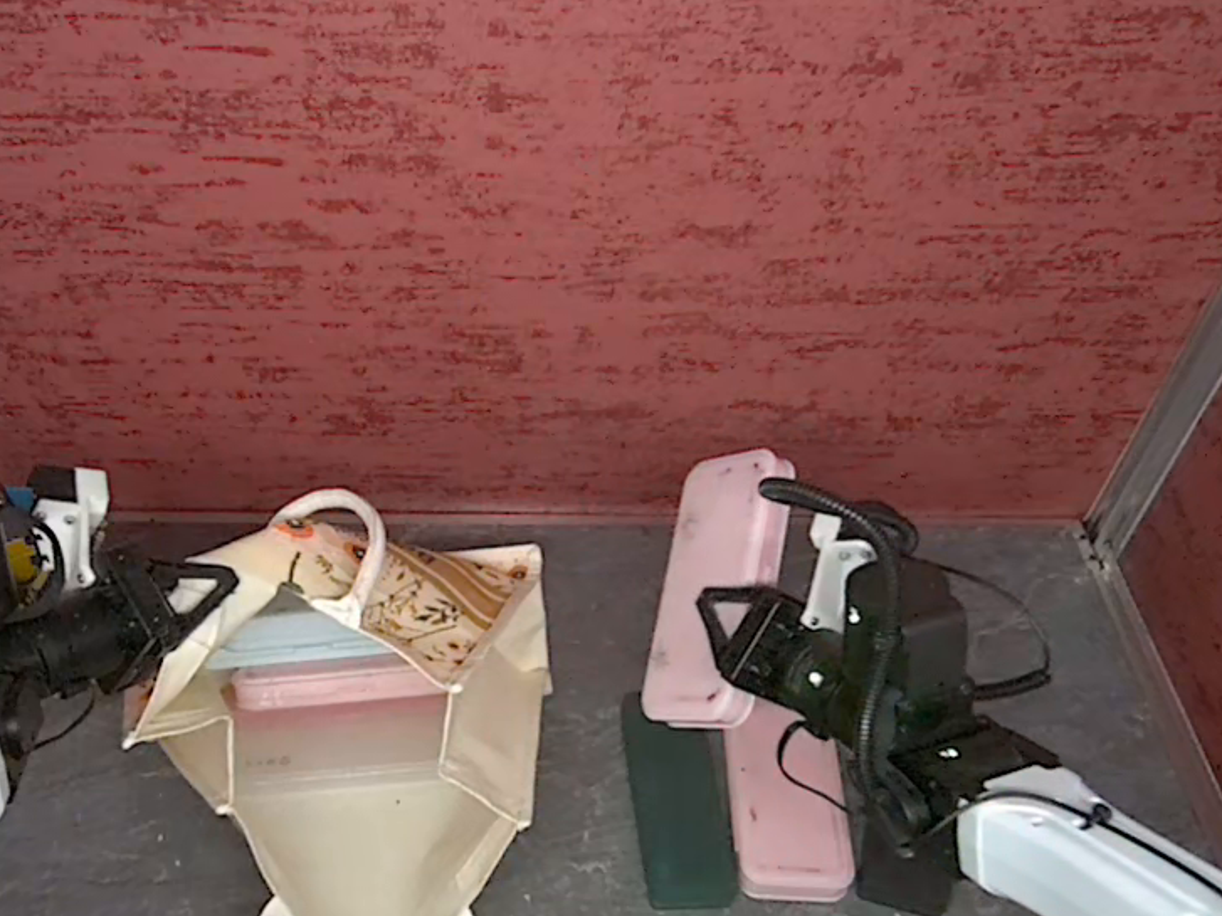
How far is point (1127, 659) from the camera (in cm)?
114.9
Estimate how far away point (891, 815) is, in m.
0.662
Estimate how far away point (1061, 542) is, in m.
1.223
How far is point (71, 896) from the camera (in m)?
0.970
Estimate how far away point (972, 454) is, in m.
1.197
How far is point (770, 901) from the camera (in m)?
0.968
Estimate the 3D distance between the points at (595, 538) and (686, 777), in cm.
30.3
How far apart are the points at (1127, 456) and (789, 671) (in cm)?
63.8
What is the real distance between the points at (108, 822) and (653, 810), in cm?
45.4
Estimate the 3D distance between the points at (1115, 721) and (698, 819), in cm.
40.5
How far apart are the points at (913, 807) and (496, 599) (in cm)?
40.0
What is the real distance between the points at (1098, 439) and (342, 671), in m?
0.778
